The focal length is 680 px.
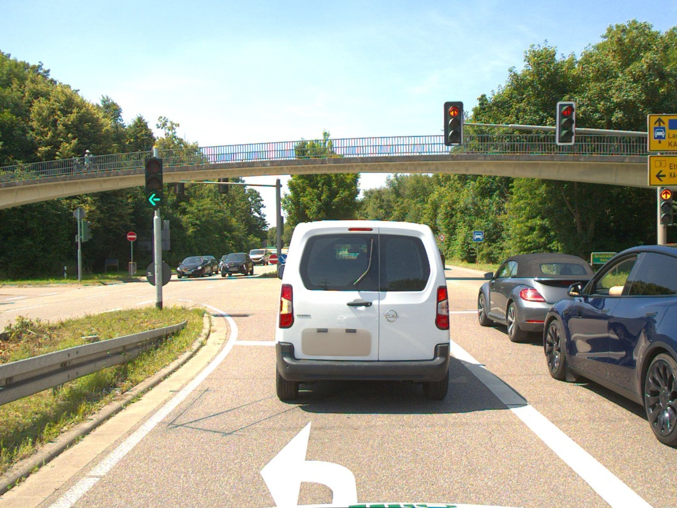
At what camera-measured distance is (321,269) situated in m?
8.26

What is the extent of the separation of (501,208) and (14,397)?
53864 mm

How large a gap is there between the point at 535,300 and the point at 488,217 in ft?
154

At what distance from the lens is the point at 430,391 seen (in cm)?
699

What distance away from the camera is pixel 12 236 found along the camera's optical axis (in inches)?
2090

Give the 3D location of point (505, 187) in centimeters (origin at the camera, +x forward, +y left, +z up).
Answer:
(5723, -1416, 536)

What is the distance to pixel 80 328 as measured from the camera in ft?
41.9

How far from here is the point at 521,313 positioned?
11459mm

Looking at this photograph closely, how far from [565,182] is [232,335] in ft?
107

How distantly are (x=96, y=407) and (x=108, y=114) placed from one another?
61.9 meters

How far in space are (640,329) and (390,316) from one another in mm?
2277

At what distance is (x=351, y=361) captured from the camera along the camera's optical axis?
6.57m

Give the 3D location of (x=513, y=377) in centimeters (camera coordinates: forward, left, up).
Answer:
(834, -216, -145)

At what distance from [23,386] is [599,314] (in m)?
5.56

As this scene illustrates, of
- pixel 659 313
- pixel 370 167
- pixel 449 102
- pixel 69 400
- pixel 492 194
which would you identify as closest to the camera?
pixel 659 313

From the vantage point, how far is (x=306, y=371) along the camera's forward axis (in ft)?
21.3

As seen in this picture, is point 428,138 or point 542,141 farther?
point 542,141

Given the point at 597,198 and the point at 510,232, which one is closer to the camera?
the point at 597,198

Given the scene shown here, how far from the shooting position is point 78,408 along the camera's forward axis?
6228 mm

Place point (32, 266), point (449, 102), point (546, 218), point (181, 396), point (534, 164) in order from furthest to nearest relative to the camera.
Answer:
1. point (32, 266)
2. point (546, 218)
3. point (534, 164)
4. point (449, 102)
5. point (181, 396)

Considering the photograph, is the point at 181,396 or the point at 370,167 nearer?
the point at 181,396

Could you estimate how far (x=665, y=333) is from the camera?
5.49m

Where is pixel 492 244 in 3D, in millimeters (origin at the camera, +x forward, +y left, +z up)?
(56087, -12788, 762)
